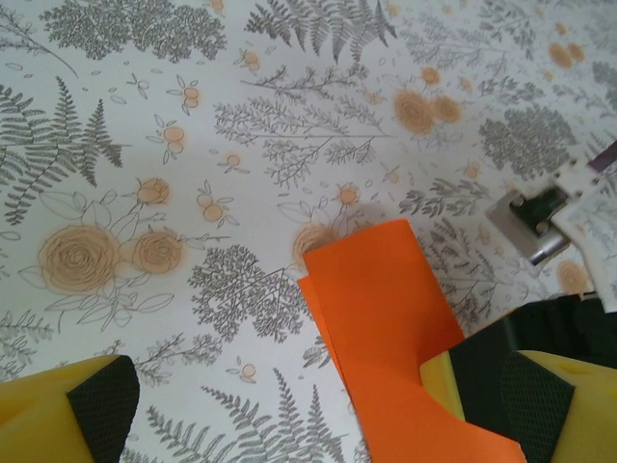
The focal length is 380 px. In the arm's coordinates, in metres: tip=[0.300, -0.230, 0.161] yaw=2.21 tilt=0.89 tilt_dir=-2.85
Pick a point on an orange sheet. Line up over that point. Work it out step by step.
Orange sheet: pixel (378, 304)
Spot straight below the gripper: (222, 374)
Offset right in the image: about 0.098 m
Offset up in the image: about 0.044 m
Image right, in the arm's axes = (cos(yaw), sin(yaw)) = (cos(2.21), sin(2.21)) = (-0.597, 0.803)
Image up, in the arm's axes = (-sin(yaw), cos(yaw)) = (-0.803, -0.597)
Move = offset right * image right + offset up * image up = 0.098 * (-0.597, 0.803) + 0.044 * (-0.803, -0.597) = (-0.094, 0.052) m
New position = tip + move = (0.300, -0.230) + (-0.094, 0.052) = (0.206, -0.178) m
Distance to move = sqrt((-0.094)^2 + 0.052^2) = 0.107 m
Lined up already (within 0.02 m)? 0.107 >= 0.02, so no
